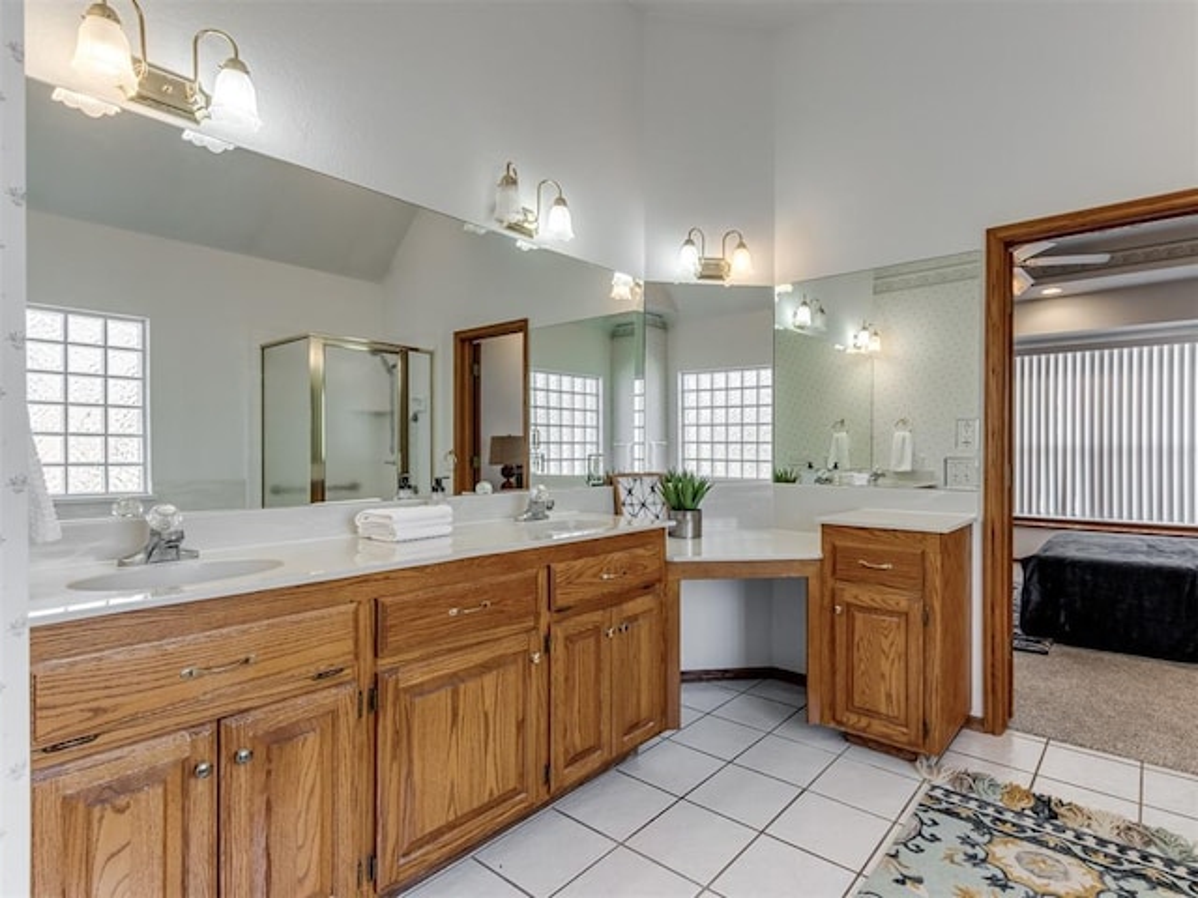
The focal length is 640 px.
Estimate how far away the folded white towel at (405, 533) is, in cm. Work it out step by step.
Endpoints: (358, 535), (452, 532)
Physical span ≈ 28.8 cm
Span in the image = √((452 - 358)² + (535 - 532)²) = 94 px
Depth = focal length · physical span / span in the image = 640 · 28.8 / 94 = 196.1 cm
